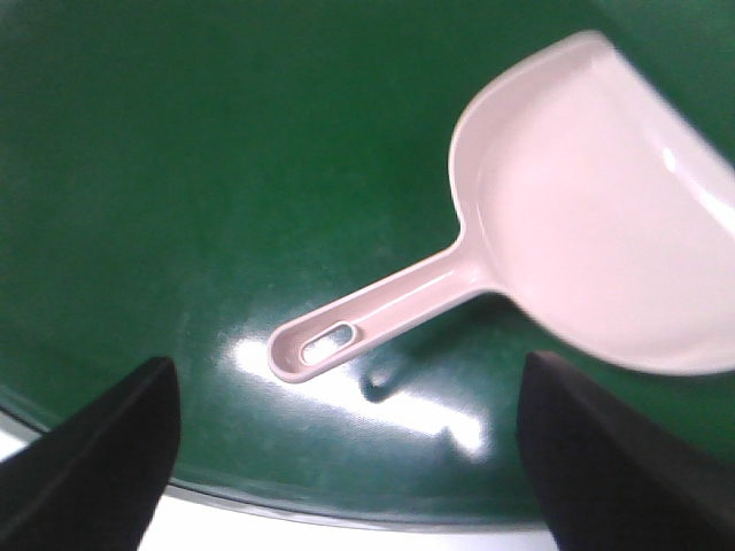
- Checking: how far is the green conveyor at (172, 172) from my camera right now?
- Somewhere near 46.4 cm.
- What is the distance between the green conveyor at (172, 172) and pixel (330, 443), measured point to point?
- Approximately 25.1 cm.
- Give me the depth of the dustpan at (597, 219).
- That's 36.1 cm.
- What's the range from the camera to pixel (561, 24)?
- The camera is 42.3 cm from pixel (561, 24).
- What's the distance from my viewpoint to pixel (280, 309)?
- Its depth is about 39.7 cm.
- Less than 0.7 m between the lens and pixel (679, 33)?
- Yes.
